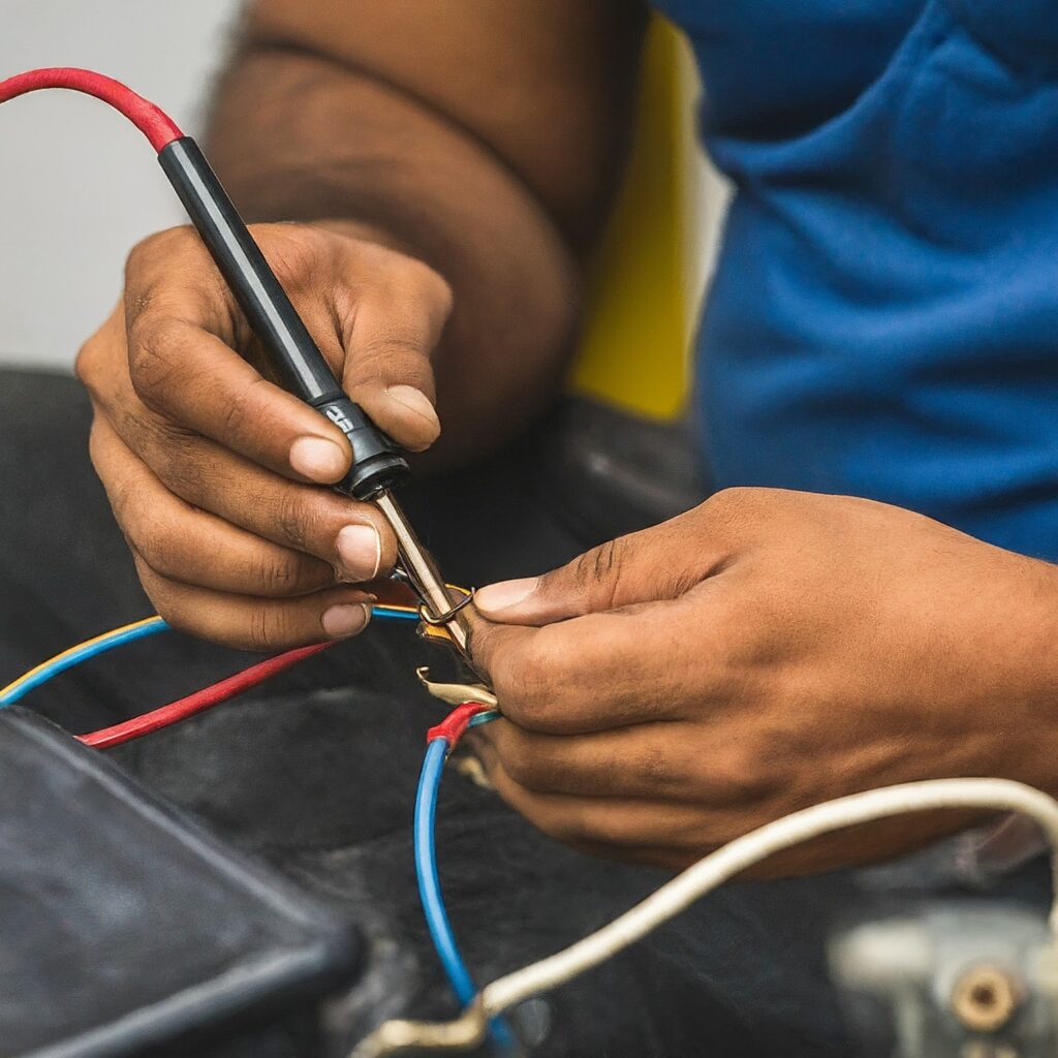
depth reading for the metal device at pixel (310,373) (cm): 47.8
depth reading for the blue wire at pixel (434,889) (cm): 40.4
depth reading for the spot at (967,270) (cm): 56.5
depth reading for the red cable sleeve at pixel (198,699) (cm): 48.6
